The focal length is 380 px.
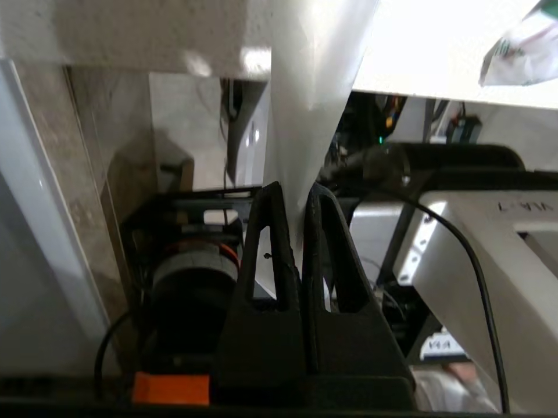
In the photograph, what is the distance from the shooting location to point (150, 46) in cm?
22.0

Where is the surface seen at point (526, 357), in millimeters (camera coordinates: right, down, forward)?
(192, 116, 301)

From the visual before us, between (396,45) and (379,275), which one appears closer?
(396,45)

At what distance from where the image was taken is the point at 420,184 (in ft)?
1.390

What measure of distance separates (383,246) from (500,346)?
0.158 metres

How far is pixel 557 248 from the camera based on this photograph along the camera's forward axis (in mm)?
385

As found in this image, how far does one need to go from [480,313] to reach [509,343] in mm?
37

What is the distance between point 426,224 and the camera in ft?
1.348

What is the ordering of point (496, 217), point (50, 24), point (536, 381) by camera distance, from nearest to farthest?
1. point (50, 24)
2. point (536, 381)
3. point (496, 217)

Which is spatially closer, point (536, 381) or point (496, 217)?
point (536, 381)

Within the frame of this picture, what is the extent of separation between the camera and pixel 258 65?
0.237 metres

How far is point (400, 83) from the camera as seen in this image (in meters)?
0.267

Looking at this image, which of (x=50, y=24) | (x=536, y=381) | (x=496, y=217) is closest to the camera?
(x=50, y=24)

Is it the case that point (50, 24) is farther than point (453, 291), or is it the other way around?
point (453, 291)

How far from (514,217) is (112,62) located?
1.252ft

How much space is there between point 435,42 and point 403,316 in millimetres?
386

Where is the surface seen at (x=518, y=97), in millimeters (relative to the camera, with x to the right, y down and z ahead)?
(174, -82, 284)

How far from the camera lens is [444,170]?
0.444 m

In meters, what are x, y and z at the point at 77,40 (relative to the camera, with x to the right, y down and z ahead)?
(-0.116, -0.097, 0.212)

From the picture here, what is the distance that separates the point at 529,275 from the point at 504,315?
3.9cm

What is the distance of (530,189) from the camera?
0.426 m

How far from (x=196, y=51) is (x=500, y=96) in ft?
0.714

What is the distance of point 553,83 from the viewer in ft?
0.918
